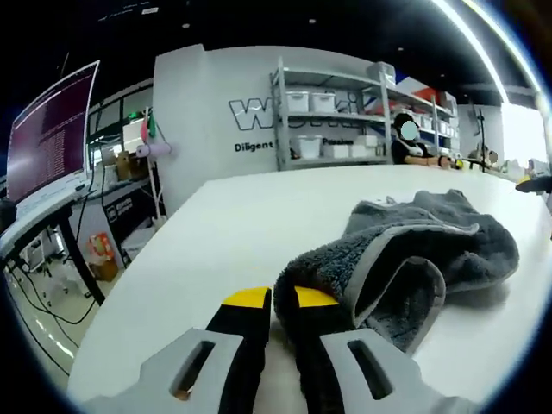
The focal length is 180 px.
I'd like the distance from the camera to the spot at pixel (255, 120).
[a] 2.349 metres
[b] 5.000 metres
a
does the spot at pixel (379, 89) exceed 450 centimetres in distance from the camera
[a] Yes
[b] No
b
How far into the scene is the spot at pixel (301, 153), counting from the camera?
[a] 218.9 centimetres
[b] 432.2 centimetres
a
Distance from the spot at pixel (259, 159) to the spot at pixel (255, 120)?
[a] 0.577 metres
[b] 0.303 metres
a
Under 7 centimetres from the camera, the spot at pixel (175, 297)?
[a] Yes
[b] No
b
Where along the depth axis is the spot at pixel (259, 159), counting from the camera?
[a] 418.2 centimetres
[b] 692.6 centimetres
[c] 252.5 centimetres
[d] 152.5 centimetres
c
